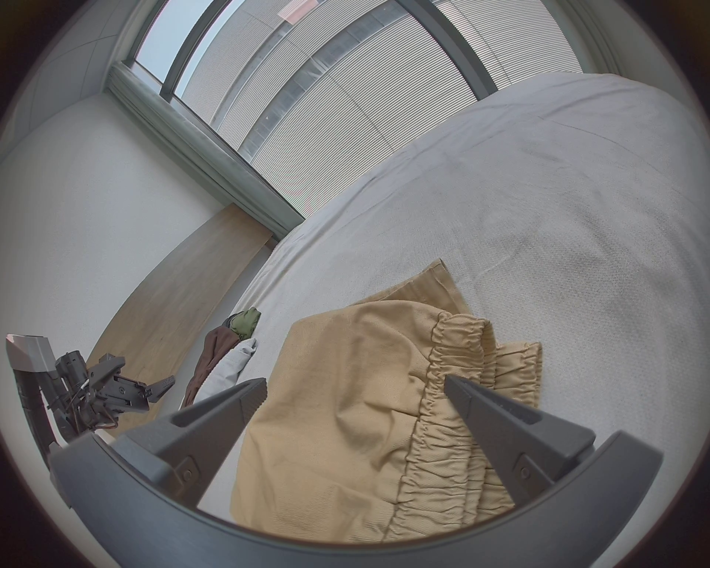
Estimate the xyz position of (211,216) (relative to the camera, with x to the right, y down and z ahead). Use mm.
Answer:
(-983, -460, 1091)

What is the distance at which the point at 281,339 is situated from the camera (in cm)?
32.1

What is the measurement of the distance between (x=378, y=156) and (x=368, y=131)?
0.512ft

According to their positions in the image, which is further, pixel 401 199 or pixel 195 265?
pixel 195 265

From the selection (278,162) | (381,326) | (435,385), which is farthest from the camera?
(278,162)

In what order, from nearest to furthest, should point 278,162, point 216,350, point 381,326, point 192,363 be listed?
1. point 381,326
2. point 216,350
3. point 192,363
4. point 278,162

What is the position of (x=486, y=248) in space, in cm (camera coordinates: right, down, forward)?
(11.5, -3.1, 14.5)

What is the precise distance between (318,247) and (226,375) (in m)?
0.383

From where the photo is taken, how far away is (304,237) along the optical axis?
0.769 m

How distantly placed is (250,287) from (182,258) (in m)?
0.441

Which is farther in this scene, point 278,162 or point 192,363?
point 278,162

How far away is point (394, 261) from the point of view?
0.763 feet

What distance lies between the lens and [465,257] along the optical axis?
158 millimetres

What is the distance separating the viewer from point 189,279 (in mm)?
819

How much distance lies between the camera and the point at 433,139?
1.688ft

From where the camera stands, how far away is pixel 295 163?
1.057 metres

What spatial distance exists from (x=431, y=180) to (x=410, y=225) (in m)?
0.132

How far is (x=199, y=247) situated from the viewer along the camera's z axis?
912 mm

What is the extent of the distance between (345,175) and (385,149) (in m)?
0.286

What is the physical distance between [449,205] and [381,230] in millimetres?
123

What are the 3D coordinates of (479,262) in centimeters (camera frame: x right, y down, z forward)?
(10.5, -1.8, 14.3)

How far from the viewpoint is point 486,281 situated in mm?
128

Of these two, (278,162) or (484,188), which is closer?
(484,188)
